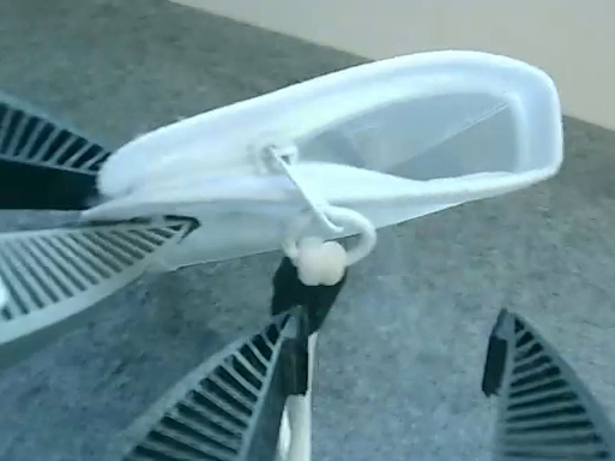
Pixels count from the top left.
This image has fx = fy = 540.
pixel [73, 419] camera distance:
0.25 m
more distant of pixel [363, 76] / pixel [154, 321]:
pixel [154, 321]
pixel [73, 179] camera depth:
0.15 m
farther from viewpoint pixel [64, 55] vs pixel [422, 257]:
pixel [64, 55]
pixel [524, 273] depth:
0.34 m
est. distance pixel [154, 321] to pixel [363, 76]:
0.18 m
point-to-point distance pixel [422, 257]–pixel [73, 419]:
0.21 m
